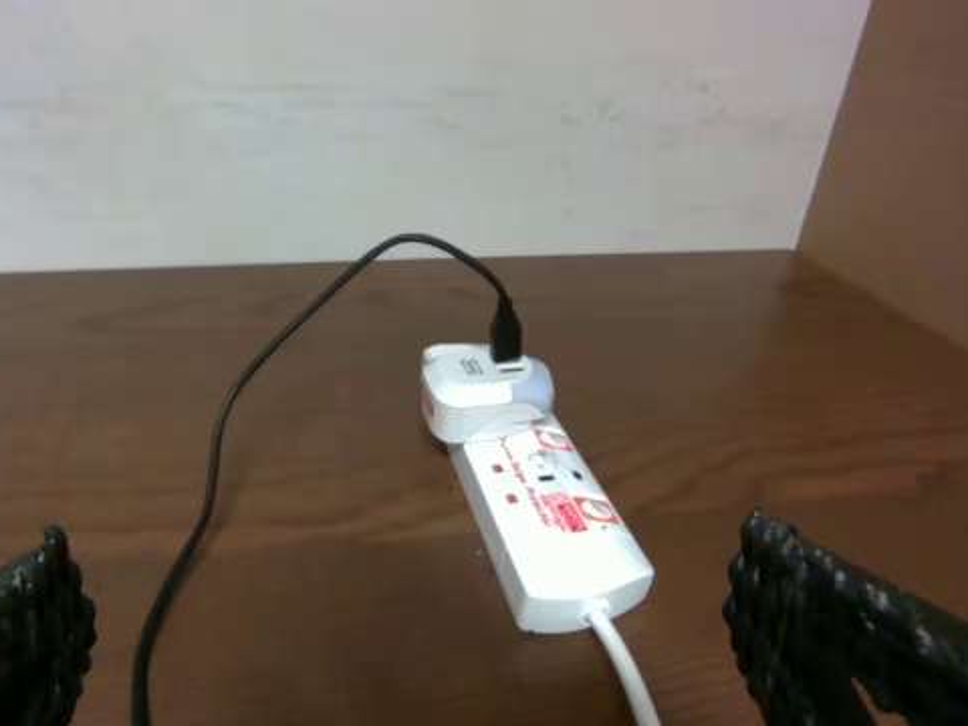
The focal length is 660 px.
Operator: How far should you strafe to line up with the white adapter @ x=487, y=400, in millimeters? Tell me briefly.
Robot: The TCP must translate sideways to align with the white adapter @ x=487, y=400, by 47 millimeters right.
Operator: What's the forward offset of the white adapter @ x=487, y=400 from the fingertips along the tool axis, in millimeters? Tell me briefly.
Robot: The along-axis distance from the fingertips to the white adapter @ x=487, y=400 works out to 231 millimeters.
